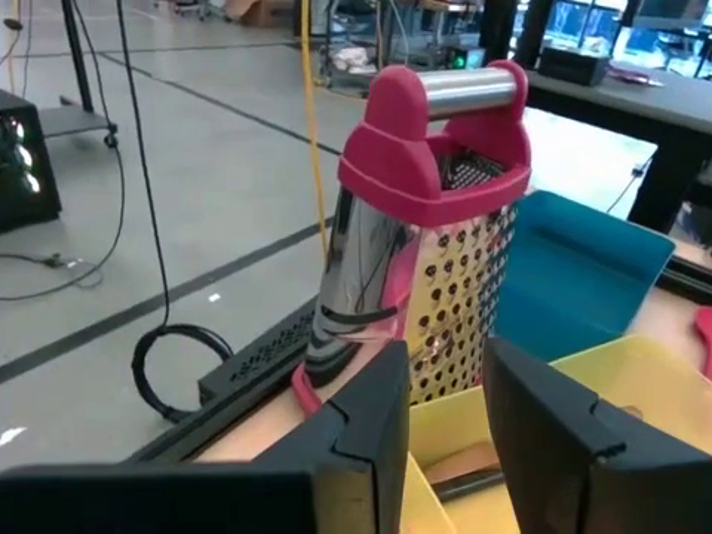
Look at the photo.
Point (422, 181) has a depth from the camera of 0.24 m.
The direct distance between point (18, 220) and point (184, 85) works out to 2.43 m.
Along the camera's viewing axis, point (459, 260) is 0.28 m out.
